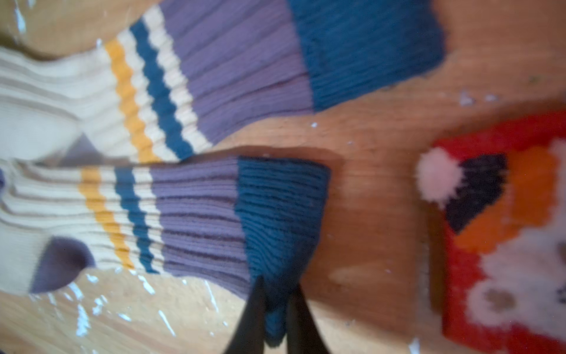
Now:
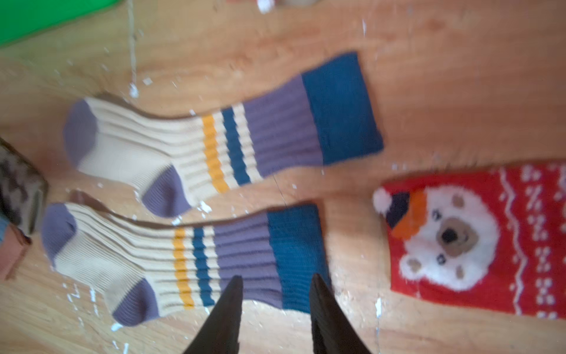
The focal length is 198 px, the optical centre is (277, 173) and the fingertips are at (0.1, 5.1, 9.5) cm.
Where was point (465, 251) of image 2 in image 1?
out of view
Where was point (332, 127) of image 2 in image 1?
[328, 24]
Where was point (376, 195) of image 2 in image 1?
[425, 164]
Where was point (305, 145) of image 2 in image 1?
[277, 73]
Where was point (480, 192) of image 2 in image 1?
out of view
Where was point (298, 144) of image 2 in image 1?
[263, 73]
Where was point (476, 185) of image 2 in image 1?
out of view
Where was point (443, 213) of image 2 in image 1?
out of view
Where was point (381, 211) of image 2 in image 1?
[434, 197]
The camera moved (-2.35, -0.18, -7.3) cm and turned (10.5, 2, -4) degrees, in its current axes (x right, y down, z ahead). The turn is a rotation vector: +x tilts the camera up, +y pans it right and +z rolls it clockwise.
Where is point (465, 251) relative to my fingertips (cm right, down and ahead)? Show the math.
Same point in image 1: out of view, so can't triangulate
Depth ≈ 12.5 cm
Right of the camera ≈ 11.9 cm
Down from the camera ≈ 4.6 cm
From the fingertips = (right, down, depth) − fingertips = (11.9, 4.6, 12.5) − (0.1, 5.1, 9.5) = (11.8, -0.5, 3.0) cm
Is that point where the fingertips would close? no
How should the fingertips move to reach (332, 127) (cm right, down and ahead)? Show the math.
Same point in image 1: (328, 24)
Lens distortion: small
Without the rotation = (328, 24) rotated by (-10.5, -2, 4) degrees = (324, 78)
Shift in y = 78 − 127 = -49 px
Pixels from centre = 78 − 173 = -95 px
Depth = (focal length × move down − pixels from centre × move ahead) ÷ shift = (198 × (-0.18) − (-95) × (-7.3)) ÷ (-49) = (-35.64 − 693.5) ÷ (-49) = -729.14 ÷ (-49) = 14.9 cm
Right of the camera ≈ 4.1 cm
Down from the camera ≈ -3.2 cm
From the fingertips = (right, down, depth) − fingertips = (4.1, -3.2, 14.9) − (0.1, 5.1, 9.5) = (4.0, -8.3, 5.4) cm
Is that point where the fingertips would close? no
